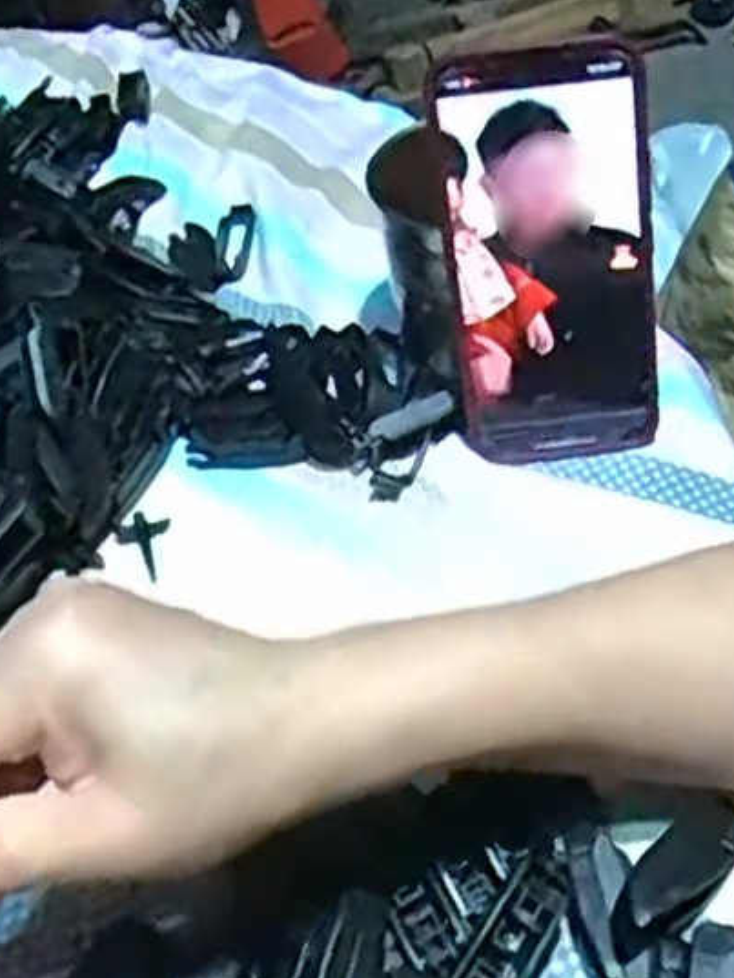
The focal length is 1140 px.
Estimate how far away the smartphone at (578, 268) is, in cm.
41.6
